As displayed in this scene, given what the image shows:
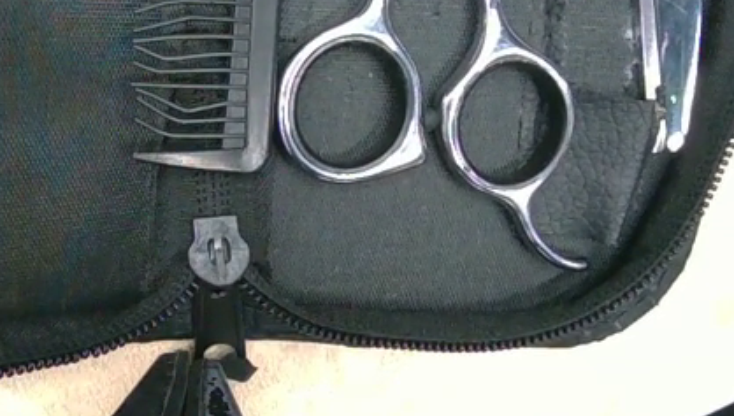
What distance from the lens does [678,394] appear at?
180mm

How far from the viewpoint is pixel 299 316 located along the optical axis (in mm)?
139

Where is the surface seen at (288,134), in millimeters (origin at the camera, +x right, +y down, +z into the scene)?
(-14, -13, 131)

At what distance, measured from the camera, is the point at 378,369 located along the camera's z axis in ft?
0.516

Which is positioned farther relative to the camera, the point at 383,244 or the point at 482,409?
the point at 482,409

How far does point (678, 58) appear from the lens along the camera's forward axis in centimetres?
15.0

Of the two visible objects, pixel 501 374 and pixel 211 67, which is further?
pixel 501 374

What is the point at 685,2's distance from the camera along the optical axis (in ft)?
0.485

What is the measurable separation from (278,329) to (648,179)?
7.6 centimetres

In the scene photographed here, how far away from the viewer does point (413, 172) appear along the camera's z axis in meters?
0.142

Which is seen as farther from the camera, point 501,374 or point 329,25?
point 501,374

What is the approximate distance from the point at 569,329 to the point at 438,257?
0.101 ft

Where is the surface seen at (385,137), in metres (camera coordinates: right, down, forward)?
(0.003, -0.012, 0.139)

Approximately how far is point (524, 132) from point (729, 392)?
85 mm

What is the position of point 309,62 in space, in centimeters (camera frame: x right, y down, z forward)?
(-1.0, -2.5, 13.0)

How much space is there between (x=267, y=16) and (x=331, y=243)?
0.042 meters

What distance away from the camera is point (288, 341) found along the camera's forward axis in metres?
0.150

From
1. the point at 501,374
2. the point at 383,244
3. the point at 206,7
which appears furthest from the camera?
the point at 501,374

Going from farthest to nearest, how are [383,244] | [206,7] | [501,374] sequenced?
[501,374] > [383,244] > [206,7]

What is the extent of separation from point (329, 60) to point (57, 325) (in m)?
0.067

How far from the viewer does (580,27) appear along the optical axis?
14.4 cm

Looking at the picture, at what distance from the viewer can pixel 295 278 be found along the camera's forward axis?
141 mm
